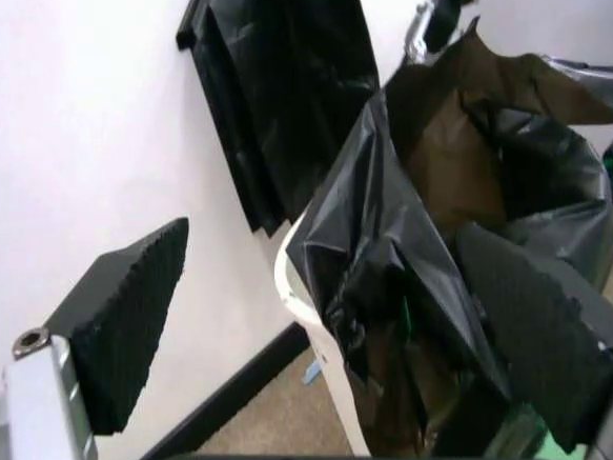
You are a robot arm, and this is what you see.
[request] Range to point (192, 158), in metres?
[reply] 0.525
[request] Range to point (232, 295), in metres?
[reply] 0.584
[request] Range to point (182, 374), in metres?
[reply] 0.551
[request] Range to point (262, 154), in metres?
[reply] 0.522
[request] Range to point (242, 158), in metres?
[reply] 0.512
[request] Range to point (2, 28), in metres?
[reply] 0.390
